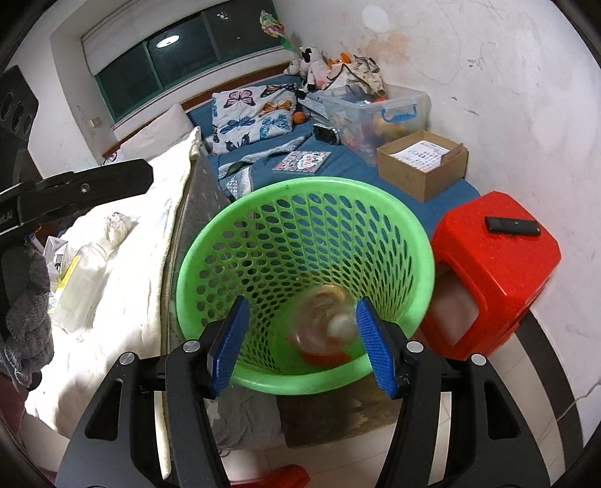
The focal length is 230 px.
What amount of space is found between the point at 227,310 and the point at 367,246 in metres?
0.214

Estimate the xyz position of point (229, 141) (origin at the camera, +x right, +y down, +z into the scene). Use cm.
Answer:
(-48.0, -66.2, 136.9)

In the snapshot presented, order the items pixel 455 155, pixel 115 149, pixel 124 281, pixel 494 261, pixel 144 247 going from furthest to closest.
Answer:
pixel 115 149 → pixel 455 155 → pixel 494 261 → pixel 144 247 → pixel 124 281

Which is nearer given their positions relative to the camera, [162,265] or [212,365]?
[212,365]

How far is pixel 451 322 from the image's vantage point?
0.448 meters

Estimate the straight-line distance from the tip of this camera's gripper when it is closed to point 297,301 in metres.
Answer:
0.316

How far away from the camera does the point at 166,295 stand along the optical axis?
202 millimetres

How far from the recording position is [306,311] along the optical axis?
41.9 cm

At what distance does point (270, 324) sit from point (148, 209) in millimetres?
303

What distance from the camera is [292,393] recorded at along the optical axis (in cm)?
13.7

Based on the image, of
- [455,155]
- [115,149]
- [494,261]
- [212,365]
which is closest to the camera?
[212,365]

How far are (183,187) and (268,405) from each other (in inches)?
15.43

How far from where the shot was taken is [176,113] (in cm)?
125.9

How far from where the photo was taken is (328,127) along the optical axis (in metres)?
0.969

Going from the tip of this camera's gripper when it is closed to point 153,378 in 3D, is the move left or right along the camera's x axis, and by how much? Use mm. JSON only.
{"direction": "left", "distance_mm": 54}

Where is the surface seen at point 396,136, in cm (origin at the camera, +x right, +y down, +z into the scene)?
(33.2, -37.5, 71.5)

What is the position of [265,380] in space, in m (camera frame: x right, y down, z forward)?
(-0.027, 0.100, 0.144)

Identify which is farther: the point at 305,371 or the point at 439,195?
the point at 439,195

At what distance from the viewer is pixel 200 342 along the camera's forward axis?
77mm

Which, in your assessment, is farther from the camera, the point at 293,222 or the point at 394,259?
the point at 293,222

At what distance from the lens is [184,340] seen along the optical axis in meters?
0.183

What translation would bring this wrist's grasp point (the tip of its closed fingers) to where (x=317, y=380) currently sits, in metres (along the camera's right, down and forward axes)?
(0.009, 0.060, 0.011)

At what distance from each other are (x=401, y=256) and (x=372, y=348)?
0.182 meters

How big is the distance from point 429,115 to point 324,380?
36.19 inches

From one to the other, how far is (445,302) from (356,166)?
22.45 inches

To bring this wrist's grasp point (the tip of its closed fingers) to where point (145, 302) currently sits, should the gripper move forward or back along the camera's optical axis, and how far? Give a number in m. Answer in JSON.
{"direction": "forward", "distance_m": 0.060}

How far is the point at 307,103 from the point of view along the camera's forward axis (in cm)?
131.4
